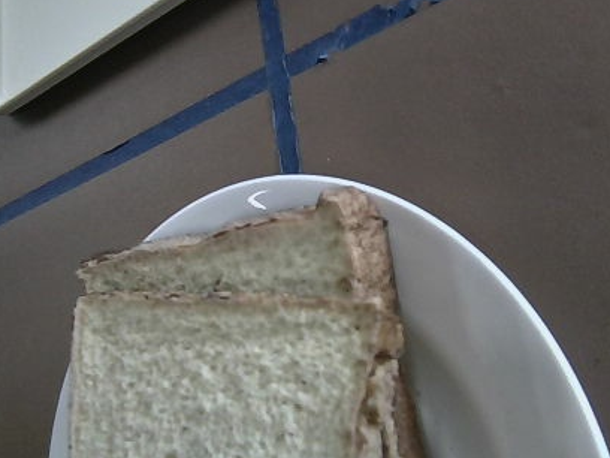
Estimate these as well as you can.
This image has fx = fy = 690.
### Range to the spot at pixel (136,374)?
about 19.4 cm

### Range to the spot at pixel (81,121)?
about 34.5 cm

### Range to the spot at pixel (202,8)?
about 30.2 cm

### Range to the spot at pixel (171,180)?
about 29.7 cm

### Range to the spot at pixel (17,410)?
about 33.8 cm

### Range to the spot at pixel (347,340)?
about 17.2 cm

